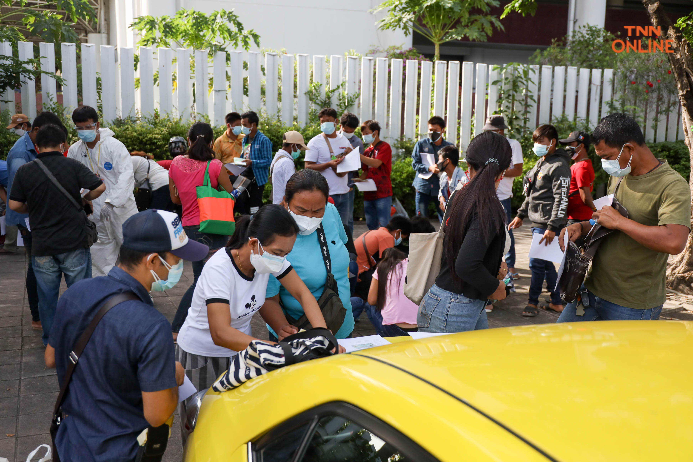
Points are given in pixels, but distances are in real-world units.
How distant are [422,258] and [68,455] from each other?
6.04ft

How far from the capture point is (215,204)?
5047 mm

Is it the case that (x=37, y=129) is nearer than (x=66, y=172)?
No

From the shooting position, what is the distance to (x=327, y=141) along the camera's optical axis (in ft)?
24.2

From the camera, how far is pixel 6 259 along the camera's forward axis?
7578mm

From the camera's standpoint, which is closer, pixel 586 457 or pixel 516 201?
pixel 586 457

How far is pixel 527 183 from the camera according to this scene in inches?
236

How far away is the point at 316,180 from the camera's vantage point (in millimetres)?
3309

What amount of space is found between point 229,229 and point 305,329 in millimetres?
2239

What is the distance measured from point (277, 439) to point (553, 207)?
4.45 metres

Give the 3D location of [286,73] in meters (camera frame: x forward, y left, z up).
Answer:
(10.59, 1.09, 2.84)

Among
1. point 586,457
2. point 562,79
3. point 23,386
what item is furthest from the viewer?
point 562,79

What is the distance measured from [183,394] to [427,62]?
1001 cm

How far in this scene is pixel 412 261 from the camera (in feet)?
10.3

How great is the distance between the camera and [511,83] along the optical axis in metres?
11.7

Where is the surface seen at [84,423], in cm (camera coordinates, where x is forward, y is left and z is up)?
(205, 91, -67)

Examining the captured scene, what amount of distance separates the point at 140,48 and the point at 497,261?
8736 mm

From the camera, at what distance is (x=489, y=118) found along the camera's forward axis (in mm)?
6648

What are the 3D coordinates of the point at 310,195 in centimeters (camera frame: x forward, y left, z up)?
(322, 20, 20)

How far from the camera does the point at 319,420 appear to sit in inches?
63.9

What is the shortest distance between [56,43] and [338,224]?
9842 millimetres

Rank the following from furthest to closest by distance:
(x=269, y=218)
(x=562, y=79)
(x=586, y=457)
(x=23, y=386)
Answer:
1. (x=562, y=79)
2. (x=23, y=386)
3. (x=269, y=218)
4. (x=586, y=457)

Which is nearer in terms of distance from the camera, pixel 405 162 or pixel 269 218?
pixel 269 218
